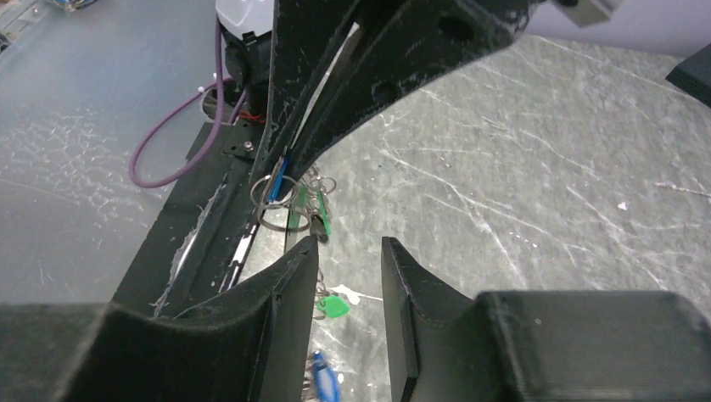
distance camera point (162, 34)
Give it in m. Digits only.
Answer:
0.613
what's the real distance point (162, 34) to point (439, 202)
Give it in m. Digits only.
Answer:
0.532
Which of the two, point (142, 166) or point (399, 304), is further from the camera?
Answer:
point (142, 166)
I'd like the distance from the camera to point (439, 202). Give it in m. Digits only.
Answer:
0.455
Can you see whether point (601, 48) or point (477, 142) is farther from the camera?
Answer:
point (601, 48)
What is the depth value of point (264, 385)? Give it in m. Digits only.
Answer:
0.071
